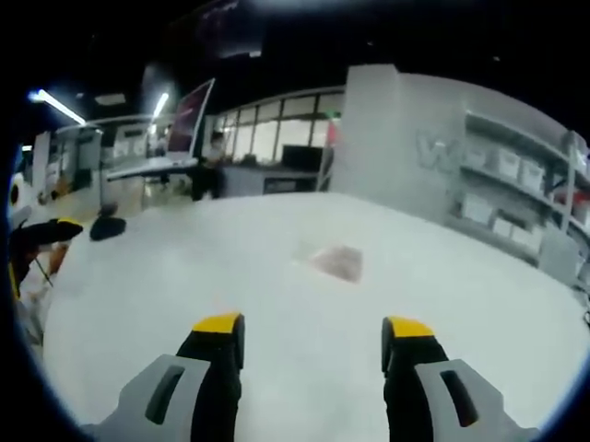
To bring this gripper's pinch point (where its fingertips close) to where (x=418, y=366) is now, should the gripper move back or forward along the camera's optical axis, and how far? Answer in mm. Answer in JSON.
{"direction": "back", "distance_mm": 76}

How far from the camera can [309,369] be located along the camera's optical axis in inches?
5.49

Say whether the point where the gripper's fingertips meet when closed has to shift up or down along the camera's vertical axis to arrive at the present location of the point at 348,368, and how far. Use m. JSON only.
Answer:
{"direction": "down", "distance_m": 0.077}

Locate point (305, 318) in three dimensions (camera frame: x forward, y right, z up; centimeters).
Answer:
(20.4, -0.3, -10.4)

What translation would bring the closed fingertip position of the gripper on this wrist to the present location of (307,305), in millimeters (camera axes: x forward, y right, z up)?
(98, -12, -41)

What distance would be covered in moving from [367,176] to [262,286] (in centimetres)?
310.5

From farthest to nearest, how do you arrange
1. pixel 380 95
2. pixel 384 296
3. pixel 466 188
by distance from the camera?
1. pixel 380 95
2. pixel 466 188
3. pixel 384 296

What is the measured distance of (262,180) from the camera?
2.111 m

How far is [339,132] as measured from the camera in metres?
2.987

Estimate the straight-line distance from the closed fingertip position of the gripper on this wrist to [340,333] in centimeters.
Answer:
8.8

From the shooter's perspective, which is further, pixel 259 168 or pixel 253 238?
pixel 259 168

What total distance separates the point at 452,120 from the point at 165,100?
598.7cm

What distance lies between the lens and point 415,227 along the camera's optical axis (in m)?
0.686

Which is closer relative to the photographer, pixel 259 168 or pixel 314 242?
pixel 314 242

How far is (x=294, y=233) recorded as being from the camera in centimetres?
44.2

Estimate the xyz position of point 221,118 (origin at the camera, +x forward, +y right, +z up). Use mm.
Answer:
(4834, -2630, 3311)

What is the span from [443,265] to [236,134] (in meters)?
5.709

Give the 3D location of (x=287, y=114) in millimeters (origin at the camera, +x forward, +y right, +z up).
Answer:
(3880, -475, 2553)

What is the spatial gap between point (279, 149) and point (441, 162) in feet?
10.988

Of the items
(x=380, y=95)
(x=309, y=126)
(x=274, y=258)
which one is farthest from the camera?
(x=309, y=126)

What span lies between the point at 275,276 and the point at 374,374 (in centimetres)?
18.7

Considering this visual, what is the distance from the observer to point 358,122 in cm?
285.5

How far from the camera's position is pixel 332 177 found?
3.300 metres

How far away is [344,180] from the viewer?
322.1 cm

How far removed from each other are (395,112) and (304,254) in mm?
3168

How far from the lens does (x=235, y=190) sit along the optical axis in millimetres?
2369
